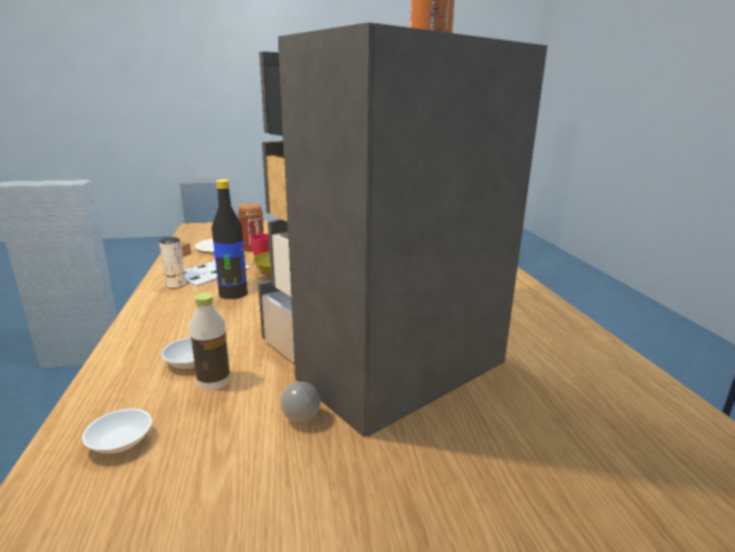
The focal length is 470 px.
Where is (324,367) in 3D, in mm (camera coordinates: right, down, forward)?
(-72, 153, 793)

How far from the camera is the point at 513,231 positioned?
0.843m

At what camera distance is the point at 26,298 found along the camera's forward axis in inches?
84.48

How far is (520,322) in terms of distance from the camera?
44.41 inches

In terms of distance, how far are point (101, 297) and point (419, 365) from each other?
1.949 m

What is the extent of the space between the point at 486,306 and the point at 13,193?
2080mm

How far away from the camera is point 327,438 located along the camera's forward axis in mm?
741

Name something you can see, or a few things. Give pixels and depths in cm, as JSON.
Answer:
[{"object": "bottle", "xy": [209, 345], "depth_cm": 82.5}, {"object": "can", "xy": [172, 262], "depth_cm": 126.4}, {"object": "ball", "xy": [300, 401], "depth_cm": 74.3}]

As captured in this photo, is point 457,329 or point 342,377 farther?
point 457,329

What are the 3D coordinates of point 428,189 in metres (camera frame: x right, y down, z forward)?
(0.087, -0.123, 0.672)

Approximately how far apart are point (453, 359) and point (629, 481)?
0.311 metres

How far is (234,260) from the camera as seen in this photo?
119.7cm

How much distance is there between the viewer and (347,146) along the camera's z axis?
2.018ft

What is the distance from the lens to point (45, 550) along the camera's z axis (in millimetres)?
555

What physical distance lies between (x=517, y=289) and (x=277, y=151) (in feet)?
2.614

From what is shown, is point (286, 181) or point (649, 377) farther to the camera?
point (649, 377)

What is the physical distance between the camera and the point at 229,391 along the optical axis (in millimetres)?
854
